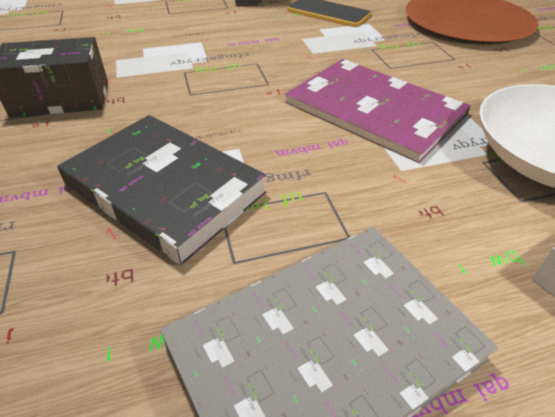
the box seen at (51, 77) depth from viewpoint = 53.8 centimeters
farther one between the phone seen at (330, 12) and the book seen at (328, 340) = the phone
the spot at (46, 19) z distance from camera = 80.2 centimeters
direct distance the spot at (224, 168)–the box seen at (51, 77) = 27.1 centimeters
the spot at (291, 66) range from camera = 67.4 centimeters
